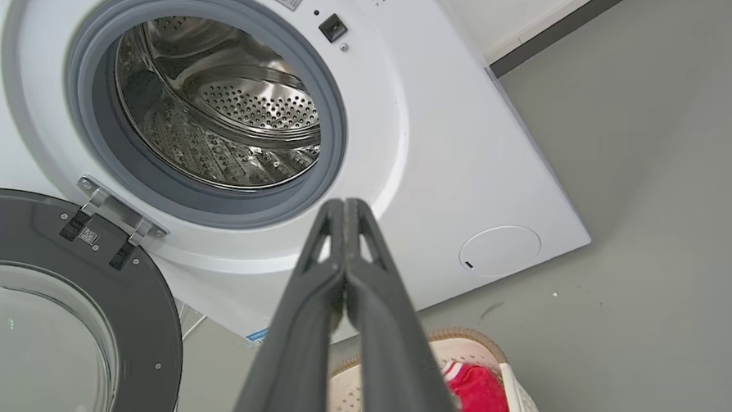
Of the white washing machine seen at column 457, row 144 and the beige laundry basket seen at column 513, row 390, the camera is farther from the white washing machine.
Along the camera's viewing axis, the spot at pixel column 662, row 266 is 54 centimeters out.
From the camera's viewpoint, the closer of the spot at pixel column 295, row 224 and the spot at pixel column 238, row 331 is the spot at pixel column 295, row 224.
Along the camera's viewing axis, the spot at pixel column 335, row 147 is 50 centimeters out.
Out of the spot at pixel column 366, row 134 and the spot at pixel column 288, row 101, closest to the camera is the spot at pixel column 366, row 134.
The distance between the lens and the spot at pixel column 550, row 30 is 95 centimeters.
